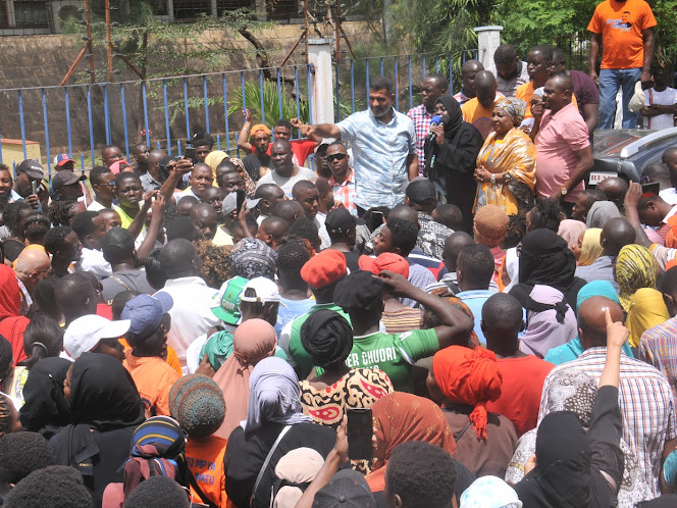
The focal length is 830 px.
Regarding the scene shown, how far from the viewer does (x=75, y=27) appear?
62.3 feet

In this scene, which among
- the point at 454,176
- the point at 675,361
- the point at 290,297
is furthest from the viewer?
the point at 454,176

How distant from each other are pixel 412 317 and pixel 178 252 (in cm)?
170

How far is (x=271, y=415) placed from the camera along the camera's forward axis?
11.9ft

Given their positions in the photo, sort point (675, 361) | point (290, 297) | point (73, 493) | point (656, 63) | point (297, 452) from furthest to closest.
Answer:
1. point (656, 63)
2. point (290, 297)
3. point (675, 361)
4. point (297, 452)
5. point (73, 493)

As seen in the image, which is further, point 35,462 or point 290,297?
point 290,297

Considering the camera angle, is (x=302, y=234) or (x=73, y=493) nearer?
(x=73, y=493)

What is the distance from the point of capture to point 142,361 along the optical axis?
4356mm

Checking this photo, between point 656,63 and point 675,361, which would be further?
point 656,63

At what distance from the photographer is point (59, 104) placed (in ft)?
61.0

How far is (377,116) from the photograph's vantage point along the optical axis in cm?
777

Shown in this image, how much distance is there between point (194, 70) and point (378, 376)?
661 inches

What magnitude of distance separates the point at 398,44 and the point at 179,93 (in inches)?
197

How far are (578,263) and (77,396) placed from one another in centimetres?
361

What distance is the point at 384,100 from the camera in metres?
7.71

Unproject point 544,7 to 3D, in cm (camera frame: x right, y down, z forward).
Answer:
(317, -379, 1283)

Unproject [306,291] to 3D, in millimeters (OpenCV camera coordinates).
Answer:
(-202, 234, 5233)

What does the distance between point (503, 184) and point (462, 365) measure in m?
3.79

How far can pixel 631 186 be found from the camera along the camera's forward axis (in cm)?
606

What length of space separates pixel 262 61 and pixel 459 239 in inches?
606

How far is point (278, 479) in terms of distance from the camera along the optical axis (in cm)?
326

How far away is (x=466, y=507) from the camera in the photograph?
2.65 meters

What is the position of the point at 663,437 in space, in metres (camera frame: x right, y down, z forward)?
(1.41, 0.80, 3.64)
